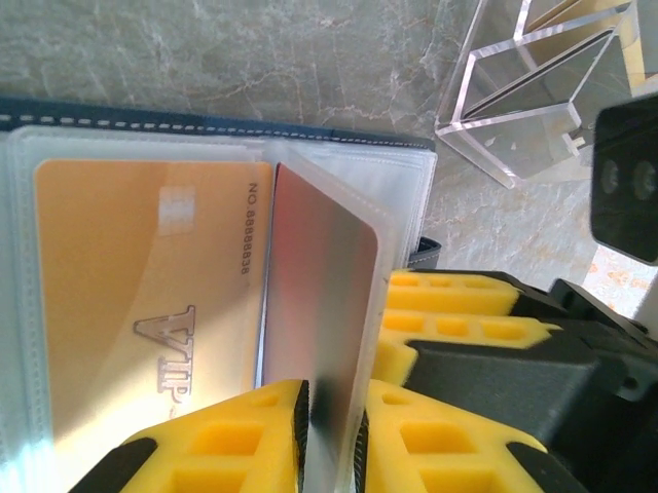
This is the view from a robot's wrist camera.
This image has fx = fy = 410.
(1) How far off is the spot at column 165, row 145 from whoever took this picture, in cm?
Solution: The camera sees the spot at column 165, row 145 at a depth of 8.6 cm.
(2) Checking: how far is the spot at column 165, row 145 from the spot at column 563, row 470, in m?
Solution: The estimated distance from the spot at column 563, row 470 to the spot at column 165, row 145 is 0.091 m.
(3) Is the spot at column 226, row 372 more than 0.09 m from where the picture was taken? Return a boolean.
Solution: True
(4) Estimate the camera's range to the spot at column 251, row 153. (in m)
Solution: From the viewpoint of this photo, the spot at column 251, row 153 is 0.101 m away.
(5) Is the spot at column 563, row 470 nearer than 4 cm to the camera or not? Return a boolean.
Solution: False
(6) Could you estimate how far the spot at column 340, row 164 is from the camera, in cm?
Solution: Seen from the camera, the spot at column 340, row 164 lies at a depth of 13.1 cm.
